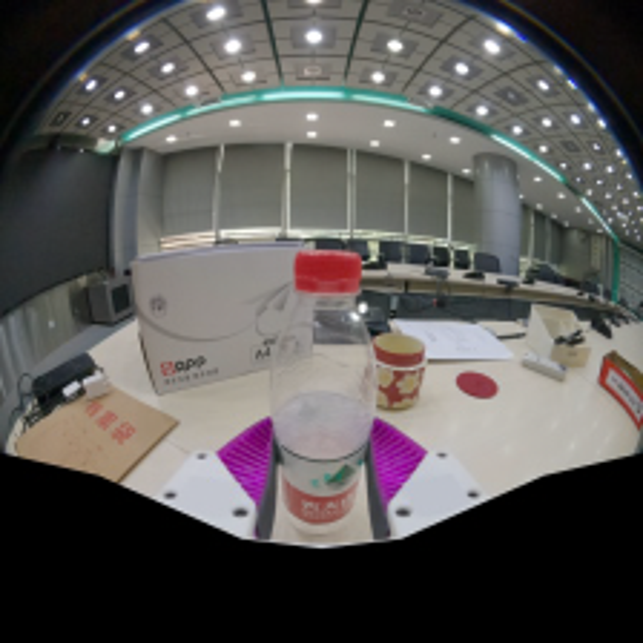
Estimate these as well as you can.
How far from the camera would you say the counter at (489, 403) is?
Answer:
0.334 metres
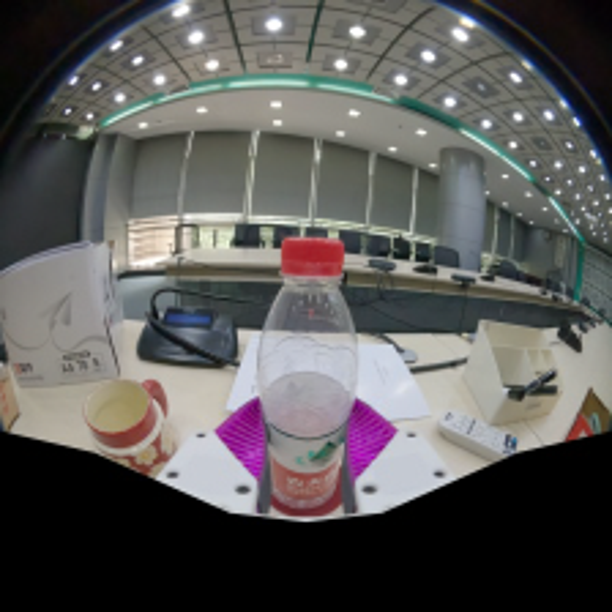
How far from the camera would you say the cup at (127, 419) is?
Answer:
0.134 metres
